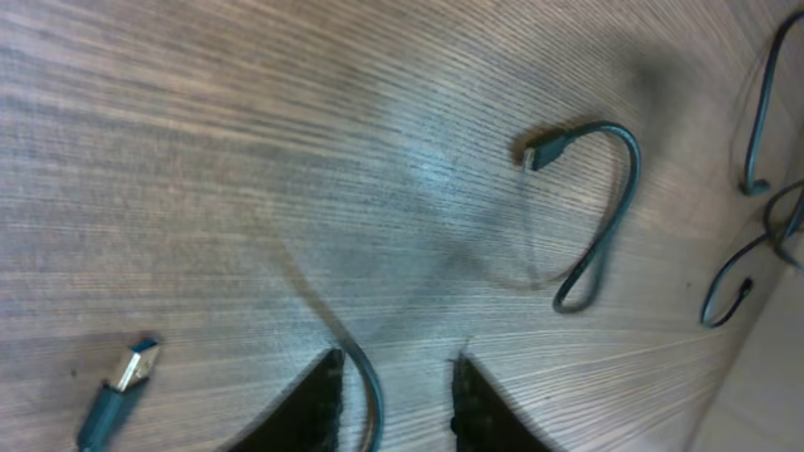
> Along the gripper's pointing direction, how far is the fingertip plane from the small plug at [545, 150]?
0.127 metres
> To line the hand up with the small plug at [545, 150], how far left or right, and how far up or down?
right by 0.071 metres / up by 0.018 metres
